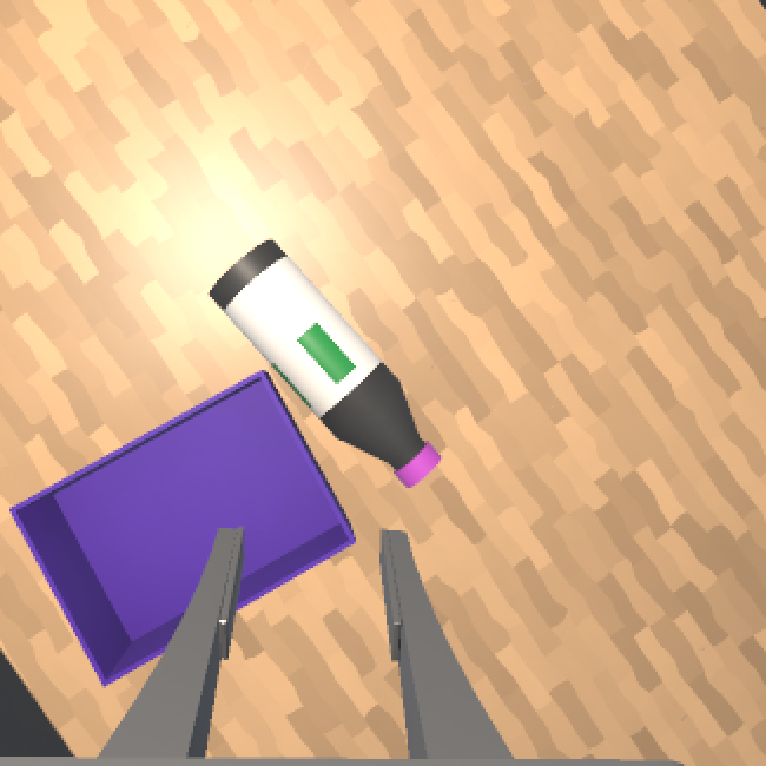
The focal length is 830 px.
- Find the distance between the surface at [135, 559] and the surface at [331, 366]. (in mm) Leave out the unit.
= 185
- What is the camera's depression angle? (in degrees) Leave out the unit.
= 85
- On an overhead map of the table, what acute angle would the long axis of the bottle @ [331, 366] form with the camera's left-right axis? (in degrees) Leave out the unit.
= 48
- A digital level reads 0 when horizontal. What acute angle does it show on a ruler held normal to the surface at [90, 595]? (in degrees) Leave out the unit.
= 1
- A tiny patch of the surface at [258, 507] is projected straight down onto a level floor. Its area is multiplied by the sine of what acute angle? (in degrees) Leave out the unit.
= 90
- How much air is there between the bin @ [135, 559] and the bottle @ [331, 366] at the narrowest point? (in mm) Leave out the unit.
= 5
